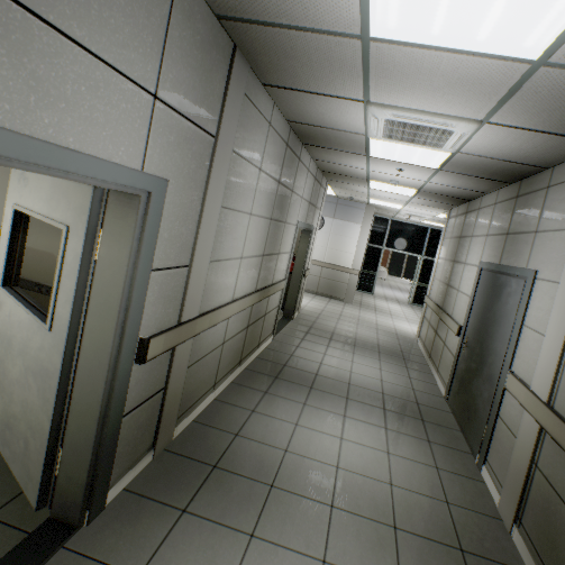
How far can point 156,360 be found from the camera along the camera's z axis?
9.14 ft

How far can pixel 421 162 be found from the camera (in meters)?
4.55

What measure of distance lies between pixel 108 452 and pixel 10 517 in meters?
0.65

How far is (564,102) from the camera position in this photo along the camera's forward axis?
2172 millimetres

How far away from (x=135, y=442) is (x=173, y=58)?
8.50ft

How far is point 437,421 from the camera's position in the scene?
4.71 m

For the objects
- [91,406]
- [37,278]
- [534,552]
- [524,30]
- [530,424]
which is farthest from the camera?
[37,278]

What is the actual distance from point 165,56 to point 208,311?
2.08 meters

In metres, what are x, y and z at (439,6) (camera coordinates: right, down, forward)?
(0.77, -1.35, 1.60)

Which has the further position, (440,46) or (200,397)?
(200,397)

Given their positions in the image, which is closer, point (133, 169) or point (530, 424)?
point (133, 169)

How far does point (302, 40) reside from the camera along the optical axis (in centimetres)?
226

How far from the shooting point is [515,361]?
11.6 ft

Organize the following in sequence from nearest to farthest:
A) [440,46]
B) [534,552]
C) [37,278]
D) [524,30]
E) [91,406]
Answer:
[524,30] → [440,46] → [91,406] → [534,552] → [37,278]

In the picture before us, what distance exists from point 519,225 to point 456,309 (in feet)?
7.27

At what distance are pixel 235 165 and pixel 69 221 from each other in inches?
55.3

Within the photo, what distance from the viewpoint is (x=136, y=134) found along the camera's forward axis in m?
1.91

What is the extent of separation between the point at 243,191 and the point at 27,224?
1.75 m

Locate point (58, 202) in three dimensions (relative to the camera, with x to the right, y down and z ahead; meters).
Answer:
(-1.43, -0.53, 2.42)

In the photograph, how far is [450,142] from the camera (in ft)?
10.9

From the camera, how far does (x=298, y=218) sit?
6.26 meters

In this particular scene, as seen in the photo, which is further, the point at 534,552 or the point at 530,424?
the point at 530,424

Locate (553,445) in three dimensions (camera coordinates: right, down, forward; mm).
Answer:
(2066, 1231, 2666)
